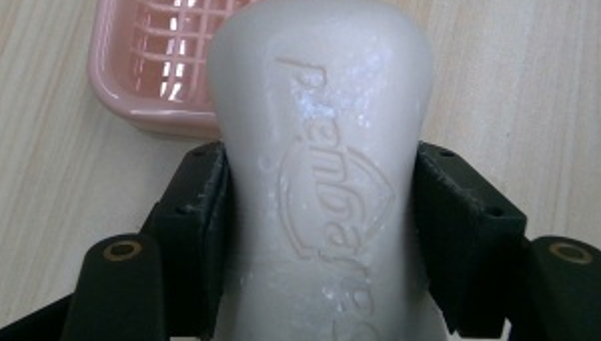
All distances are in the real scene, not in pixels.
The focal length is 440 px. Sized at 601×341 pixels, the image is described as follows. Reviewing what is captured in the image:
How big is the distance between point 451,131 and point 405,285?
11.4cm

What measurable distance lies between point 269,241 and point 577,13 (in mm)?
178

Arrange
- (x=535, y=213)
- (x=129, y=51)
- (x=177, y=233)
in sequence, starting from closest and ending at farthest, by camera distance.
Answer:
(x=177, y=233) → (x=129, y=51) → (x=535, y=213)

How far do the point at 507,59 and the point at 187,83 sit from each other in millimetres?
128

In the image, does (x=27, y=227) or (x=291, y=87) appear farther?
(x=27, y=227)

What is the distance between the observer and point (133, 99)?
0.466ft

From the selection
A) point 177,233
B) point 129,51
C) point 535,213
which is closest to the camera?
point 177,233

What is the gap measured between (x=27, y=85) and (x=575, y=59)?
0.224 m

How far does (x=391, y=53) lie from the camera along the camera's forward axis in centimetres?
7.6

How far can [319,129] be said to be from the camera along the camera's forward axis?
73 millimetres

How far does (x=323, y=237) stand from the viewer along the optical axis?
0.232 ft

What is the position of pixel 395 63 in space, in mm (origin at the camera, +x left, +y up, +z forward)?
(-17, 19, 76)

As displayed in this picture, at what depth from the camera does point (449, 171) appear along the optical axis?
0.081 metres

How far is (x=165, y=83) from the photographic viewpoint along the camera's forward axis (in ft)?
0.516

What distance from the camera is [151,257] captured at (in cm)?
6.3

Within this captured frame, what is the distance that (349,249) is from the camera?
0.071m

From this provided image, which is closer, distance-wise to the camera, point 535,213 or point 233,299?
point 233,299

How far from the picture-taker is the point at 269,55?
0.242 ft

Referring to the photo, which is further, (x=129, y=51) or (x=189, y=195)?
(x=129, y=51)

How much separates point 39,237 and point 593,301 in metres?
0.178

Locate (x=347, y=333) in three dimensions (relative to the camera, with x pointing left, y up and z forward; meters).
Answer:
(-0.007, -0.025, 0.069)

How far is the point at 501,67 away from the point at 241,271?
0.492 ft

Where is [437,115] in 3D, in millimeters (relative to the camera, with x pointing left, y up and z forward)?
(-54, 22, 175)
